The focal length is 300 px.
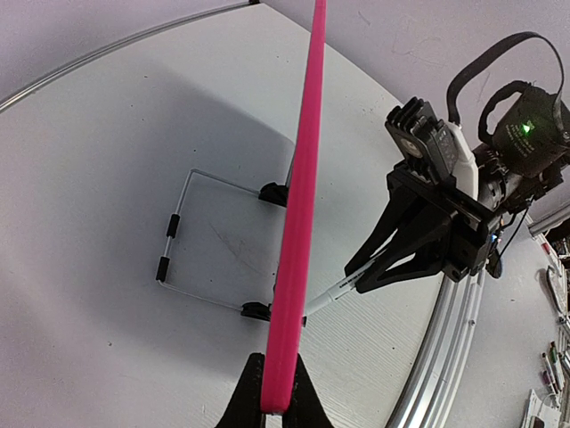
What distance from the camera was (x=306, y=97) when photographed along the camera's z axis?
0.091 meters

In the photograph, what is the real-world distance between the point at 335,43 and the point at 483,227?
27.79 inches

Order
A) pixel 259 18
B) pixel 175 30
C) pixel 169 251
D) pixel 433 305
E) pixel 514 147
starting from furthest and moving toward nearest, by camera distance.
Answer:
pixel 259 18
pixel 175 30
pixel 433 305
pixel 169 251
pixel 514 147

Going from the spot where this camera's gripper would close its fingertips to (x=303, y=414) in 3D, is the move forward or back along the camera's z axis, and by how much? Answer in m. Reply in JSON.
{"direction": "back", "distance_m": 0.035}

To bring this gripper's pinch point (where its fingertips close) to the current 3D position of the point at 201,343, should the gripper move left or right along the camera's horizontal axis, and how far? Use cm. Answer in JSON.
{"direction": "left", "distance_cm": 8.1}

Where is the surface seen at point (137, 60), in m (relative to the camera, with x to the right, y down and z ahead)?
(-0.245, -0.260, 0.450)

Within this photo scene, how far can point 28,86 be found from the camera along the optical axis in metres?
0.350

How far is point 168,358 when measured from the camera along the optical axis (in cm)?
27.4

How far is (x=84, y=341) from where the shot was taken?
9.73 inches

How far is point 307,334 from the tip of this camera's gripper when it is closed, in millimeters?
268

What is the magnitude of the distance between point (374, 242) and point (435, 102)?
2.103ft

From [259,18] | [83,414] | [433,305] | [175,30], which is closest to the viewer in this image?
[83,414]

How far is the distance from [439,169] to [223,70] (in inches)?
17.82

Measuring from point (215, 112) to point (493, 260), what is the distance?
627 mm

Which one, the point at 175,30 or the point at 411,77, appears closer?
the point at 175,30

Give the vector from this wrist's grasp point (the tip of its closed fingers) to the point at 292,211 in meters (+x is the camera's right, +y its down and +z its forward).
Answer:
(0.003, -0.051, -0.024)

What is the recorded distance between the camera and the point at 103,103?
0.386m

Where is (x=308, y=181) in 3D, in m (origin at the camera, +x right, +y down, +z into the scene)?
(0.008, -0.007, 0.073)

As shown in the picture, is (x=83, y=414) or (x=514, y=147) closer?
(x=514, y=147)

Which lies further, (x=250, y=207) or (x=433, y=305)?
(x=433, y=305)

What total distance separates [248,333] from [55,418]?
0.238 metres

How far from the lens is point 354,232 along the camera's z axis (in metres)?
0.438

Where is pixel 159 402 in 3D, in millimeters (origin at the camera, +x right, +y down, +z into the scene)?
(-119, 196, 248)

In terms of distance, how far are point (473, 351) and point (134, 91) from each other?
0.709m

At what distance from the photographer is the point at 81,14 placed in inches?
14.32

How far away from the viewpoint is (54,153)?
32.3 cm

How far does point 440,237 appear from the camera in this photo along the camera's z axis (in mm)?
205
